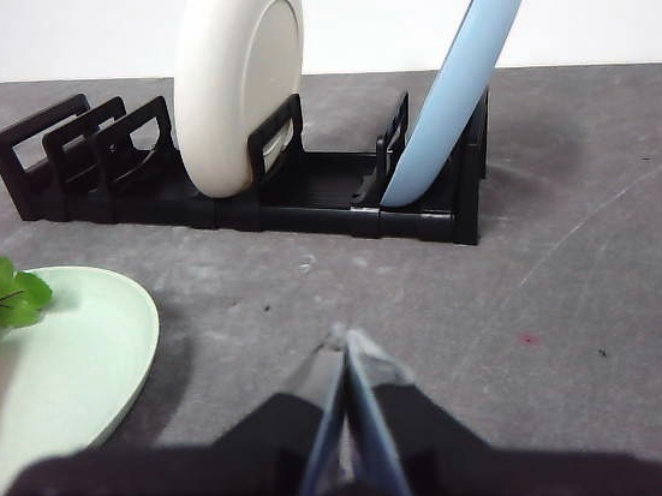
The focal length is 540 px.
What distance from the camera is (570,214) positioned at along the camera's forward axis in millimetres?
397

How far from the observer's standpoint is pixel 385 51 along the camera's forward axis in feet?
2.450

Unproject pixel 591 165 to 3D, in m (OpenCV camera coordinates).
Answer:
(0.222, -0.071, 0.456)

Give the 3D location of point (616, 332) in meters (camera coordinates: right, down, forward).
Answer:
(0.156, 0.046, 0.294)

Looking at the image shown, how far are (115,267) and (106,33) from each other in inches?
22.80

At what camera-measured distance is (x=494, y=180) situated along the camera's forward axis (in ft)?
1.494

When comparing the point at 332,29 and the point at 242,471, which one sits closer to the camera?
the point at 242,471

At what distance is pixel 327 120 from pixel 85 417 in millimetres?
431

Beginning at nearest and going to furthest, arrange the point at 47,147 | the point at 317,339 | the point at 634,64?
the point at 317,339 < the point at 47,147 < the point at 634,64

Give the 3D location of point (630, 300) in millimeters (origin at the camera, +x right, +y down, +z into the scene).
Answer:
(174, 31, 312)

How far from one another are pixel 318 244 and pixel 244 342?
0.356 feet

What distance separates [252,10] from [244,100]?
0.189ft

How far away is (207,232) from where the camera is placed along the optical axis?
17.35 inches

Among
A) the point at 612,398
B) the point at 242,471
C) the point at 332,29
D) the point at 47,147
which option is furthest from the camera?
the point at 332,29

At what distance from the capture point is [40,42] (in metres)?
0.879

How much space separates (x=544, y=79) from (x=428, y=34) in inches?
6.63

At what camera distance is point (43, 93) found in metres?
0.870

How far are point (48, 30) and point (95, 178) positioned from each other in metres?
0.513

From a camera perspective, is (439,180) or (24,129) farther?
(24,129)

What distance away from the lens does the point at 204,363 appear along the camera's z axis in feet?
1.034

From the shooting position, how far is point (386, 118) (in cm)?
60.9

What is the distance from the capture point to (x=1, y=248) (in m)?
0.459

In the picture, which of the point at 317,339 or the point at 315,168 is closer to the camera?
the point at 317,339
